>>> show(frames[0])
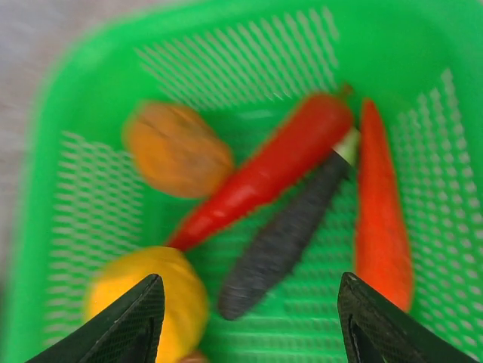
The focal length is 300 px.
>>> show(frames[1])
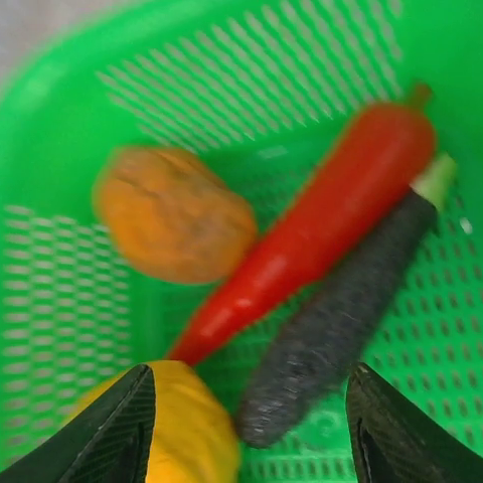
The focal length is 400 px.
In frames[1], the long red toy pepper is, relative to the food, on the right.
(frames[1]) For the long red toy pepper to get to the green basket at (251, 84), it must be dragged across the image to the left.
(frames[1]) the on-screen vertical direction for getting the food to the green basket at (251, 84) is up
